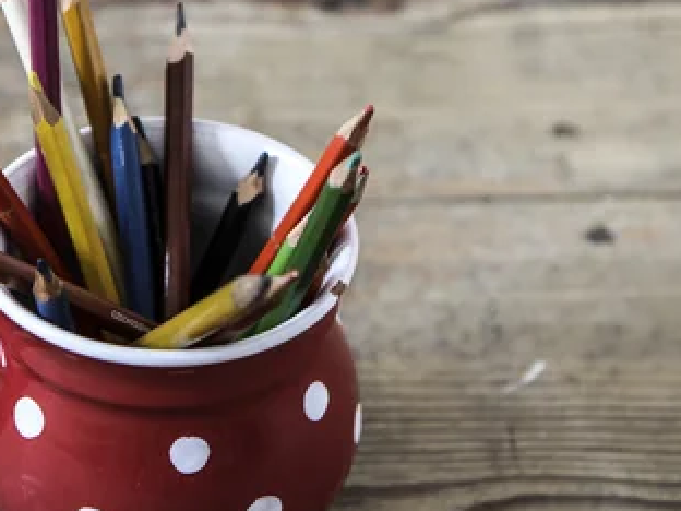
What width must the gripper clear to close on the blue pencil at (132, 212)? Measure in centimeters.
0.8 centimeters
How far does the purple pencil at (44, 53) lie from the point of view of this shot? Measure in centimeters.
57.5 centimeters
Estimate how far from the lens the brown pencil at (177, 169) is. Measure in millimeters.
597 millimeters
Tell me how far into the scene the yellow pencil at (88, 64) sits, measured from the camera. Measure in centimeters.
58.9 centimeters
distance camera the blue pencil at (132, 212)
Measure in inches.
23.3 inches
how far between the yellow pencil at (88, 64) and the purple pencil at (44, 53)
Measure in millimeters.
17 millimeters
